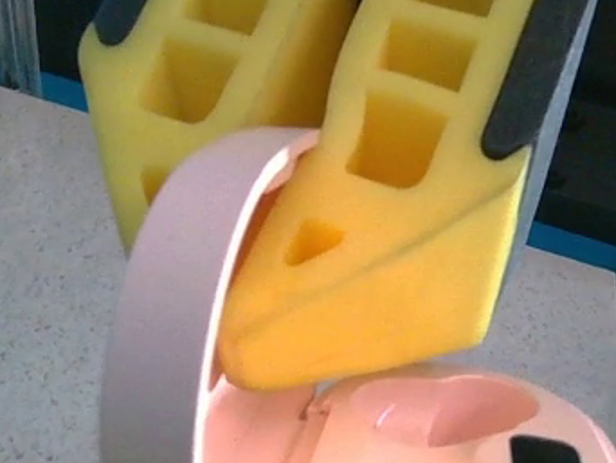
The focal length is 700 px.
Q: Which is closest to the camera between pixel (604, 58) and pixel (355, 404)?
A: Pixel (355, 404)
Q: Range to pixel (265, 280)? Use cm.
A: 7.2 cm
Q: From where this photo was taken, how far away is pixel (334, 6)? Use cm.
A: 9.5 cm
